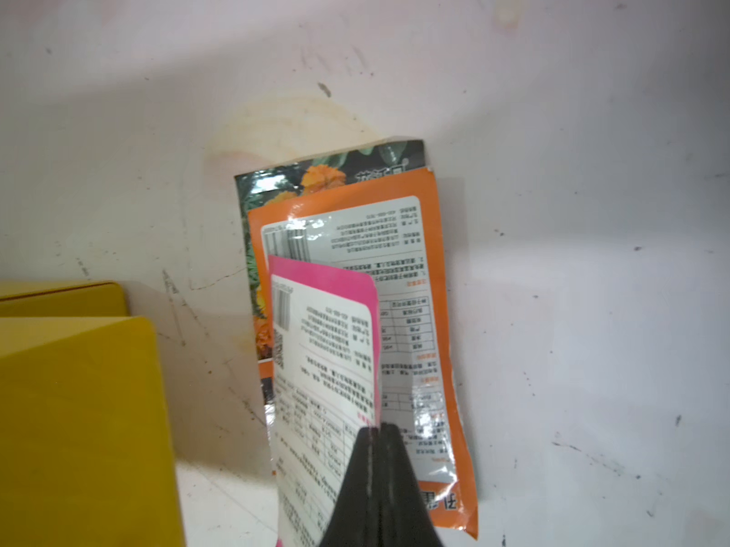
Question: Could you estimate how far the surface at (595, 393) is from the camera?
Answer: 0.138 meters

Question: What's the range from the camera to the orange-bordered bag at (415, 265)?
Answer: 0.147 meters

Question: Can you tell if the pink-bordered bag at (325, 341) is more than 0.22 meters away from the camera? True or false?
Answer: false

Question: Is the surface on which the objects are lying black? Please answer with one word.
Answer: No

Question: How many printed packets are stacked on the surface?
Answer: There are three printed packets stacked on the surface.

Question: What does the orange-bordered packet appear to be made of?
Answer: It appears to be made of glossy plastic film.

